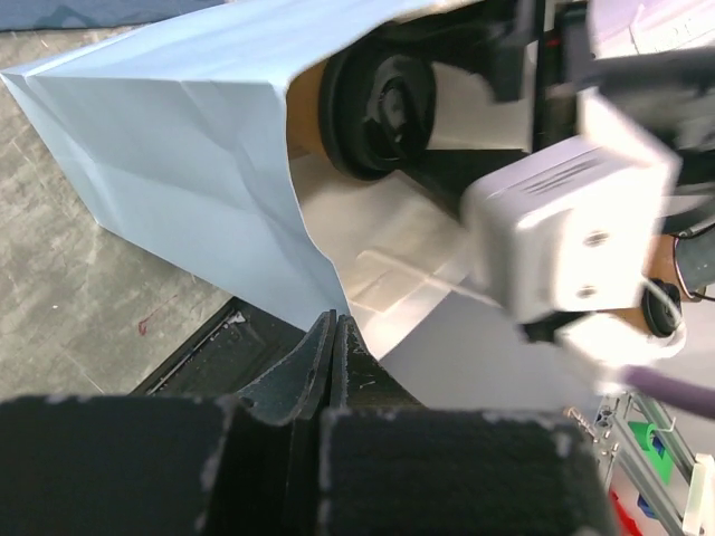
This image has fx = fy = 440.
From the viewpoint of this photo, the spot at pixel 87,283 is 32.0 centimeters away.
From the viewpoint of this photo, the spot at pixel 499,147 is 25.7 centimeters away.
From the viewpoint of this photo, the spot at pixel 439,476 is 3.0 centimeters away.
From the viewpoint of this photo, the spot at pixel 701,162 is 15.6 centimeters away.
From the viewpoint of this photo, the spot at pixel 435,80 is 26.2 centimeters away.
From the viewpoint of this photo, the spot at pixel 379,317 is 21.7 centimeters away.
